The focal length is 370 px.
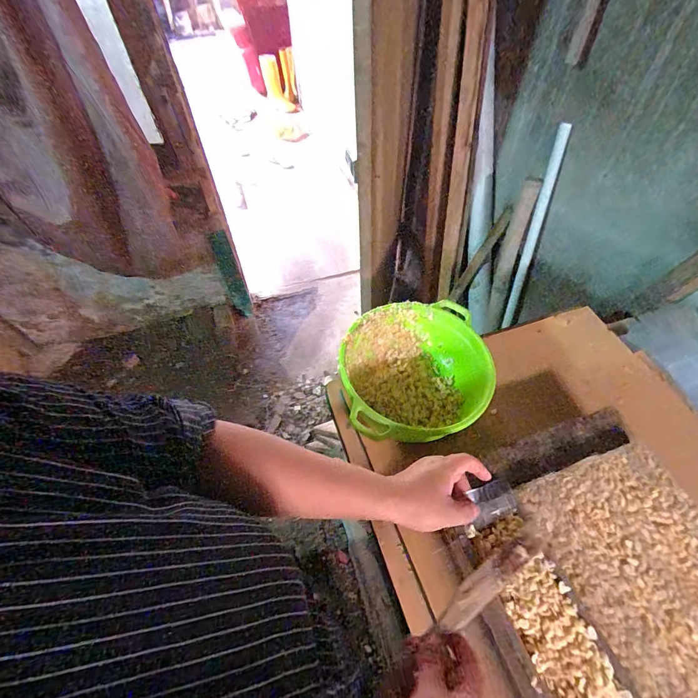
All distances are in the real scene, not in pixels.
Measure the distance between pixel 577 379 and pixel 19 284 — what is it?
1.743m

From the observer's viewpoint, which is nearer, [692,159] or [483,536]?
[483,536]

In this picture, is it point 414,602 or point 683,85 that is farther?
point 683,85

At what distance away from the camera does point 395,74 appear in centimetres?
96.4

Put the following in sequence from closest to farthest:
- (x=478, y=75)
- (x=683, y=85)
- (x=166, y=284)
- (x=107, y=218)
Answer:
(x=683, y=85) < (x=478, y=75) < (x=107, y=218) < (x=166, y=284)

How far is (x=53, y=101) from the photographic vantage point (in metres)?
0.924

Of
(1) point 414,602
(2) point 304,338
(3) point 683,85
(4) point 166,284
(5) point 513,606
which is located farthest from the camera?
(2) point 304,338

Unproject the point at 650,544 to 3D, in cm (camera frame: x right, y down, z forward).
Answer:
(32.8, 21.2, 40.0)

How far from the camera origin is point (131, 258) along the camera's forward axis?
52.77 inches

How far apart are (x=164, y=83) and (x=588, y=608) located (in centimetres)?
138.3

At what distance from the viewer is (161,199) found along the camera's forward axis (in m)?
1.165

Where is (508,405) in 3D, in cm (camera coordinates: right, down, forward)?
(24.8, 8.8, 57.2)

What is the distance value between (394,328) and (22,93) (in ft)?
3.639

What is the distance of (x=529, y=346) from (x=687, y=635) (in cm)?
40.2

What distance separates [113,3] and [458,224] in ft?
3.598

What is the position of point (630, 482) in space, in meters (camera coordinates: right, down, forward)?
(0.334, 0.159, 0.438)

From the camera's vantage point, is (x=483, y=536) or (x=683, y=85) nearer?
(x=483, y=536)

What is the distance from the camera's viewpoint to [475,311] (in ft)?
4.384

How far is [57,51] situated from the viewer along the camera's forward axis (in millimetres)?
811

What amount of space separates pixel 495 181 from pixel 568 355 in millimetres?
736

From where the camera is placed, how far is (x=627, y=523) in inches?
16.18

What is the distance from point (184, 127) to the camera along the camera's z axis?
1123 millimetres

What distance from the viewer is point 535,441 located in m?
0.477
